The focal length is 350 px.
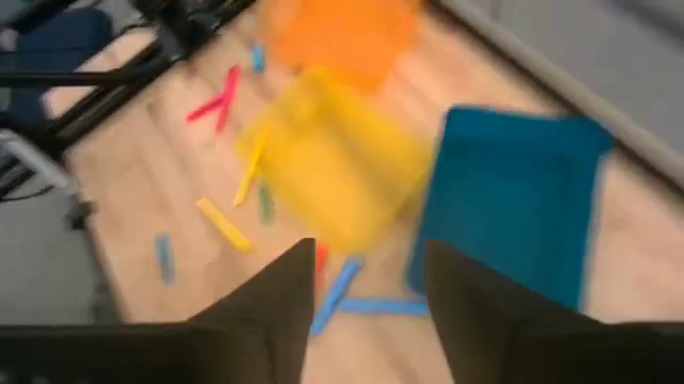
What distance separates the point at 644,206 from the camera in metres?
0.427

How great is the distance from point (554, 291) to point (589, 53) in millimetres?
317

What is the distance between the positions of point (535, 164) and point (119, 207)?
0.701 meters

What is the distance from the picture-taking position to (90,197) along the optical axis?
0.661 m

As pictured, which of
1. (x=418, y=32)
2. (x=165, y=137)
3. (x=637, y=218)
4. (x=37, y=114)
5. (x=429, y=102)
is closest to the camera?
(x=637, y=218)

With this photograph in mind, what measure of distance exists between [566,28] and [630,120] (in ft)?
0.484

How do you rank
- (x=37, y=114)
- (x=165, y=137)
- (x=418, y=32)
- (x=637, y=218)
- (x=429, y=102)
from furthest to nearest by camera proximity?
(x=37, y=114), (x=165, y=137), (x=418, y=32), (x=429, y=102), (x=637, y=218)

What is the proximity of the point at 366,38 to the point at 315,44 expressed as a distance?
0.094 m

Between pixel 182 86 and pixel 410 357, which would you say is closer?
pixel 410 357

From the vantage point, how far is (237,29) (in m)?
0.700

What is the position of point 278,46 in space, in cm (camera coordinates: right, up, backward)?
(-11.6, 28.1, -65.7)

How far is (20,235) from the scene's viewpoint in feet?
2.337

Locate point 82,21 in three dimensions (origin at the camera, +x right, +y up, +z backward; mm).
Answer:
(-938, 631, -1253)

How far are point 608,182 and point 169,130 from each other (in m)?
0.718

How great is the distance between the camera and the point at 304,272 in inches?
3.22

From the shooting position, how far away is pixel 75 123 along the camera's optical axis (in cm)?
72.1

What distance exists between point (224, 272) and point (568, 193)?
50.5cm

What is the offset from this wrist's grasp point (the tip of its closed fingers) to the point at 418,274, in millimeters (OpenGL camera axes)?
(90, -84, -332)

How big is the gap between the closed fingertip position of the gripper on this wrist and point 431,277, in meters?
0.020

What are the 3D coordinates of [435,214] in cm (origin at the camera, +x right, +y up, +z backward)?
(13.4, -2.9, -48.5)

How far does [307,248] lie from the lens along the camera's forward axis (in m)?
0.096

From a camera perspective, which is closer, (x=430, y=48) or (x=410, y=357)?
(x=410, y=357)

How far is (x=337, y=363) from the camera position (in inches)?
18.14

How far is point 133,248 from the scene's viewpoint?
0.600 meters

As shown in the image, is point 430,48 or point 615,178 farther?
point 430,48

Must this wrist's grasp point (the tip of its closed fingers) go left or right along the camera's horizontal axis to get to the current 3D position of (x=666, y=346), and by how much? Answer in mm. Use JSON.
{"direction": "right", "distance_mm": 23}

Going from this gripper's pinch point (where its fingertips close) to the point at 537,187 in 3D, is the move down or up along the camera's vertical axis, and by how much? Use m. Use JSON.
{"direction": "up", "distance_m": 0.028}
